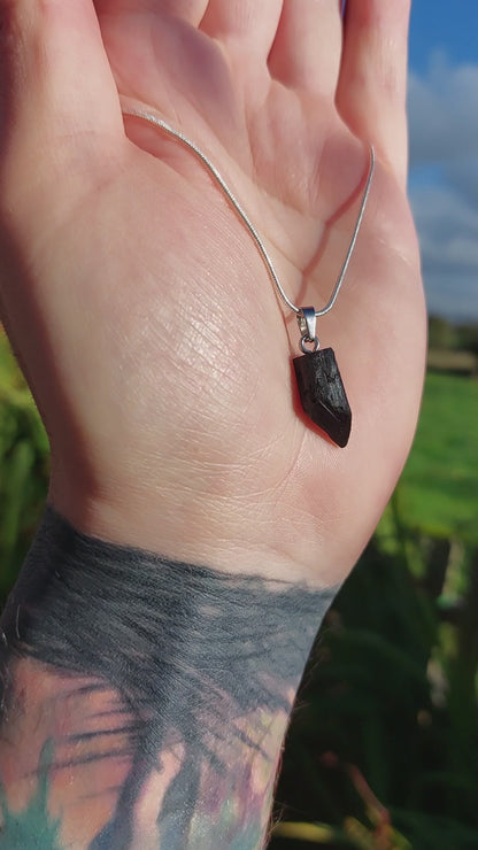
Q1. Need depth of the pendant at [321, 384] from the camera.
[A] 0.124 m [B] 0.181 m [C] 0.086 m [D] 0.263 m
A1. [D] 0.263 m

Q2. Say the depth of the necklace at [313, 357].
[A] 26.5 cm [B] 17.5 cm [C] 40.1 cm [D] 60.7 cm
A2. [A] 26.5 cm

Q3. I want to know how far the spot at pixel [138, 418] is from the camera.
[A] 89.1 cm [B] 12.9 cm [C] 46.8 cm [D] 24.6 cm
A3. [D] 24.6 cm

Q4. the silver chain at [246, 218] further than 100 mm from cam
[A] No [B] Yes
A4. [B] Yes

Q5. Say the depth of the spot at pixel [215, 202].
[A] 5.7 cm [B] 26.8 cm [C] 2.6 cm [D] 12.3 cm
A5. [B] 26.8 cm

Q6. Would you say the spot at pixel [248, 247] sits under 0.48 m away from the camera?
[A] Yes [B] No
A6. [A] Yes

